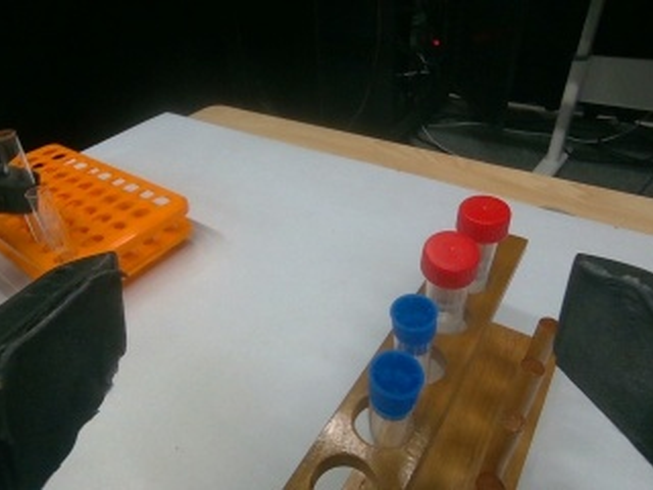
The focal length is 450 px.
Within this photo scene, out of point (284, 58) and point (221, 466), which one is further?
point (284, 58)

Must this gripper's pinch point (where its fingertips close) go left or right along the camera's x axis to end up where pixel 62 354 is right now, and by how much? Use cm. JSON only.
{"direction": "left", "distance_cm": 4.1}

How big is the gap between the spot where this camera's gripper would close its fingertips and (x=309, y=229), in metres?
0.296

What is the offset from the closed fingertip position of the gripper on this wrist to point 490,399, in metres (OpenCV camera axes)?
(0.089, 0.077, 0.135)

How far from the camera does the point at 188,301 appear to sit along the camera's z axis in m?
0.341

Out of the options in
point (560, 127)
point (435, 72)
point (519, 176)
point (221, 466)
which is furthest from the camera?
point (435, 72)

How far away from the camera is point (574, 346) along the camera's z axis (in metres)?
0.084

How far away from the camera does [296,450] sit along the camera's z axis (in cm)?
24.5

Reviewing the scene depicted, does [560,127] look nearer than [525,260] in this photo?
No

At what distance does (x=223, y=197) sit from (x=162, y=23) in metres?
1.094

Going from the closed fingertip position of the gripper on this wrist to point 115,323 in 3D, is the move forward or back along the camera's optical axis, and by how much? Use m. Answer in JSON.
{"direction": "back", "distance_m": 0.034}

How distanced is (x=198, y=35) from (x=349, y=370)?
146.0 cm

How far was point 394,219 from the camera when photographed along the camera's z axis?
1.358ft

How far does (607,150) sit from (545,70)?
1.439ft

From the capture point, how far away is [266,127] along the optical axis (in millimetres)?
640

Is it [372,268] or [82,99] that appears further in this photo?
[82,99]

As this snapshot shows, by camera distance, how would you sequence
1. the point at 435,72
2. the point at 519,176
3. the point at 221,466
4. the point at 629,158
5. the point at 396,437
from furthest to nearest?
1. the point at 435,72
2. the point at 629,158
3. the point at 519,176
4. the point at 221,466
5. the point at 396,437

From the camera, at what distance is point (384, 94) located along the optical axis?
1646 mm

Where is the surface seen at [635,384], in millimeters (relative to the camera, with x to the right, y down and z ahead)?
(48, 22, 73)

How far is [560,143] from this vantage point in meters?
1.621

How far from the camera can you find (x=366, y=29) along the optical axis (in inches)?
58.17

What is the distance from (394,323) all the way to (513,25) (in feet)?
5.366

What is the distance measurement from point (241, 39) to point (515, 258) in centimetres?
163.4

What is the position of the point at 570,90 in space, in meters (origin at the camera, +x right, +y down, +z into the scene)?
(0.801, -0.509, 1.519)

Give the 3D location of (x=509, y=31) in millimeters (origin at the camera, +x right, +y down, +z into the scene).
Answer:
(604, -709, 1515)

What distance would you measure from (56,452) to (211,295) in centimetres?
28.7

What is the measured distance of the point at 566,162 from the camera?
1.713m
